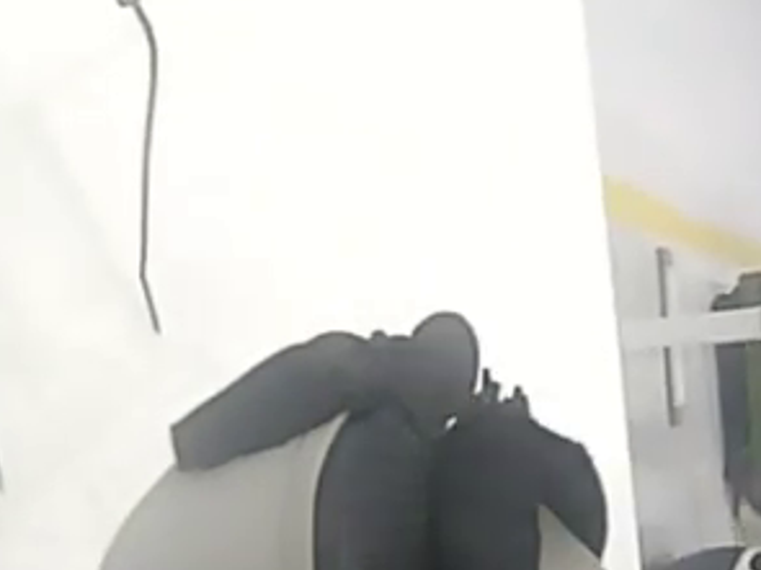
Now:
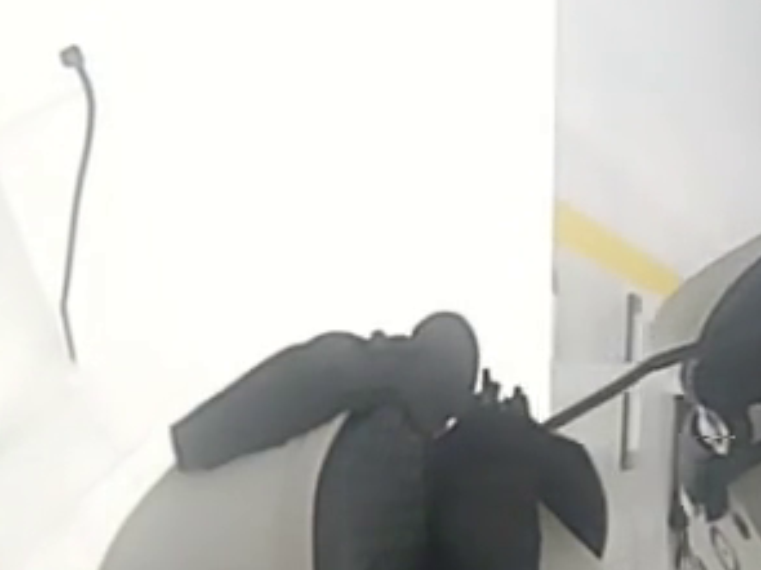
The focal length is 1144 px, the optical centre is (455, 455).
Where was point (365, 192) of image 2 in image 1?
[417, 139]
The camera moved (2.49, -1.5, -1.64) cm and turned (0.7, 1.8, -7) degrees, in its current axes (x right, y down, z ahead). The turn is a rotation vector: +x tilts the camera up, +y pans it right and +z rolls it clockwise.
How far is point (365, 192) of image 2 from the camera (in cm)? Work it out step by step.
Match in image 1: (417, 139)
Lens distortion: small
Without the rotation = (417, 139) rotated by (-0.7, -1.8, 7) degrees = (419, 149)
Disparity in x = 419 - 365 = 54 px
Pixels from centre = 419 - 455 = -36 px
Depth = (focal length × move right - pixels from centre × move ahead) / disparity = (1144 × 2.49 - (-36) × (-1.64)) / 54 = (2848.56 - 59.04) / 54 = 2789.52 / 54 = 51.7 cm
